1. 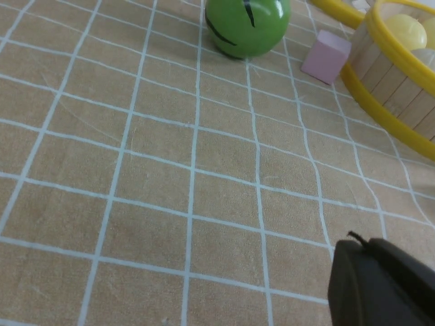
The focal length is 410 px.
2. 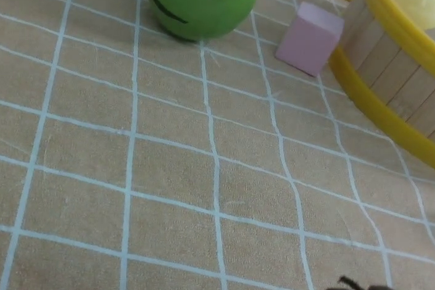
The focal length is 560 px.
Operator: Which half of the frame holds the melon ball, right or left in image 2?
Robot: right
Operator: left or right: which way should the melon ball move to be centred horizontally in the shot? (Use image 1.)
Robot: left
